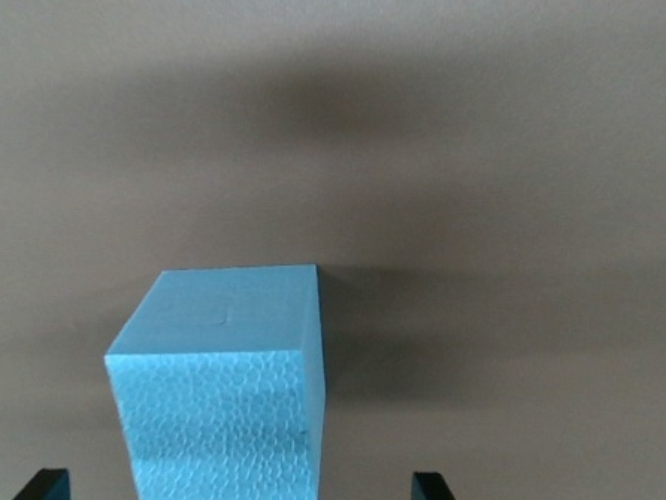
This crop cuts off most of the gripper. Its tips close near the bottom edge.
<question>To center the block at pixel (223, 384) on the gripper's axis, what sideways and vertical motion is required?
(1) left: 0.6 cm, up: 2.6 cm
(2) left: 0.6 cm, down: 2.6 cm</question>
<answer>1</answer>
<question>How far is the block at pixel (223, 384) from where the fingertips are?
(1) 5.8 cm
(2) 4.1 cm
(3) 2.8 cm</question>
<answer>3</answer>
